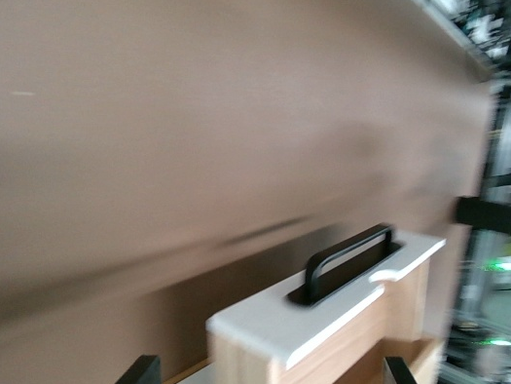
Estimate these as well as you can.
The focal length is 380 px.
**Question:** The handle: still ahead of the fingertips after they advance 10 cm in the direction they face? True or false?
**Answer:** true

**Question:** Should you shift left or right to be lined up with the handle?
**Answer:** right

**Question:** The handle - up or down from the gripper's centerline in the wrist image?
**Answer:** up

